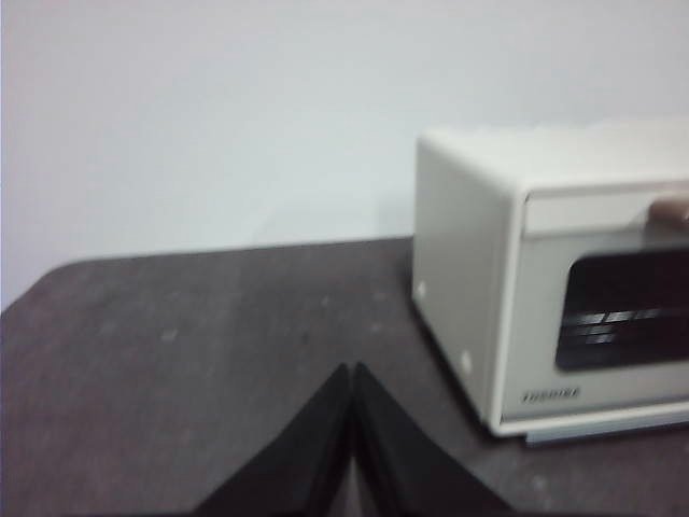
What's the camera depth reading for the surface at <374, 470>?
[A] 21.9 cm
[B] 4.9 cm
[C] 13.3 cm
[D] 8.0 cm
[D] 8.0 cm
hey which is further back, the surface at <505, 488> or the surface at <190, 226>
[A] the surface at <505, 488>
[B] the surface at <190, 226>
[B] the surface at <190, 226>
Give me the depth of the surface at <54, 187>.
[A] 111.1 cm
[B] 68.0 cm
[B] 68.0 cm
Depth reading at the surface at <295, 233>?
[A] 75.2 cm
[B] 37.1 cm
[A] 75.2 cm
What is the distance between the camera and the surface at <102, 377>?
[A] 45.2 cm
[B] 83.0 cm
[A] 45.2 cm
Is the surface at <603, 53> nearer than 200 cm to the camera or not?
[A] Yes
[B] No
[A] Yes
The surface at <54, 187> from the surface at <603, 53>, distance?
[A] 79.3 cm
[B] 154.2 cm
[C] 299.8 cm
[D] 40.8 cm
[A] 79.3 cm
